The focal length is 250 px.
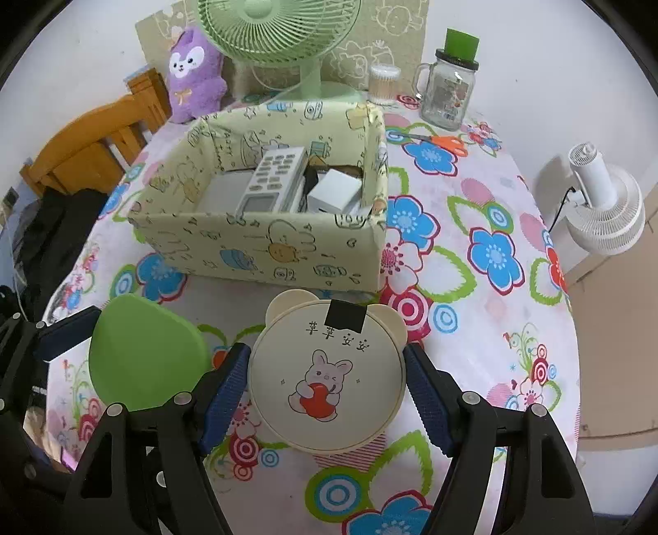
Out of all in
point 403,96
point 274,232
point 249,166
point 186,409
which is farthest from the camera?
point 403,96

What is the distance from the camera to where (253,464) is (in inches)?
6.33

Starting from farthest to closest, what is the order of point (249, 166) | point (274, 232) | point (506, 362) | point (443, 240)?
point (249, 166) > point (443, 240) > point (506, 362) > point (274, 232)

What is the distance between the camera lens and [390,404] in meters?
0.102

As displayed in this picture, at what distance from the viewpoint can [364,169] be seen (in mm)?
230

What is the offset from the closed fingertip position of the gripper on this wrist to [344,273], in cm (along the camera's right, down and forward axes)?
(1.2, -4.2, 5.1)

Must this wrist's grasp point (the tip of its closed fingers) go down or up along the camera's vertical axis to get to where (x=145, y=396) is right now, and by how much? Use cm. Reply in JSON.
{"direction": "down", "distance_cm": 2.4}

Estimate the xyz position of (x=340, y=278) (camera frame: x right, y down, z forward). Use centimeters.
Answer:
(1.0, -0.2, 18.9)

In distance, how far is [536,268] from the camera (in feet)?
0.749

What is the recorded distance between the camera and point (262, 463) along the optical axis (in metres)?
0.162

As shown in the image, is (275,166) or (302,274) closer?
(302,274)

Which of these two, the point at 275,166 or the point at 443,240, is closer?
the point at 275,166

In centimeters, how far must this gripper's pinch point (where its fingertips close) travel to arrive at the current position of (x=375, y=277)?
7.3

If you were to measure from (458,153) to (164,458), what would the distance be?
1.432ft

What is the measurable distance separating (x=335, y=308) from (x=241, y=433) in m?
0.145

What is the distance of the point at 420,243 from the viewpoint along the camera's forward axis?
0.243m

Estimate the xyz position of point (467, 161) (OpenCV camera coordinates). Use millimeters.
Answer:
(209, -179, 305)

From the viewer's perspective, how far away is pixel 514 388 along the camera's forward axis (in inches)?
6.92

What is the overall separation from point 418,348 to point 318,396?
50 mm

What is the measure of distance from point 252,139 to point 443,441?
289 mm

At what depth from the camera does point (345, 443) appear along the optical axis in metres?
0.097

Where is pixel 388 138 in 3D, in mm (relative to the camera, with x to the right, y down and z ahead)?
(90, -212, 326)

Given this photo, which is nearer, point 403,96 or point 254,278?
point 254,278

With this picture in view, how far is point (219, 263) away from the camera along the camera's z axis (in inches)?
7.65

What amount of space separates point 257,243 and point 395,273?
13.2 centimetres

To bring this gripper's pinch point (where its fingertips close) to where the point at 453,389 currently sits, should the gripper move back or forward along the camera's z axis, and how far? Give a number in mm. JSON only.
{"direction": "back", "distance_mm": 52}

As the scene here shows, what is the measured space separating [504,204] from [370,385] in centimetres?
31.4
